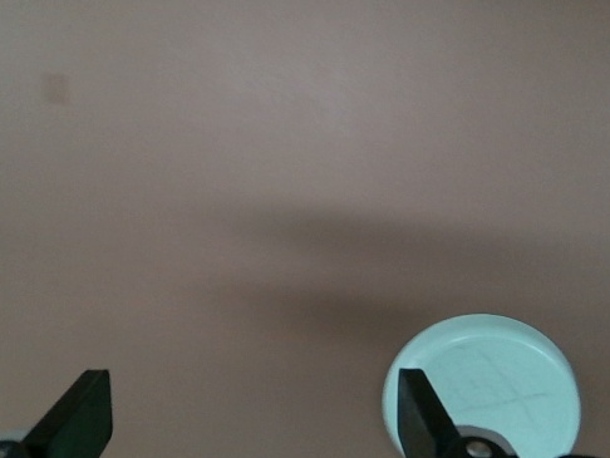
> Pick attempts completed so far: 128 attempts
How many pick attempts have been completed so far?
128 attempts
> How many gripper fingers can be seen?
Two gripper fingers.
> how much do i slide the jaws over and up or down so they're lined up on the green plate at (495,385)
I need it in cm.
20 centimetres right, 13 centimetres down
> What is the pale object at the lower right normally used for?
It is normally used for holding or serving food.
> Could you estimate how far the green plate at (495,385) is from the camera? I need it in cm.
43 centimetres
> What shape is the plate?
The plate is round.
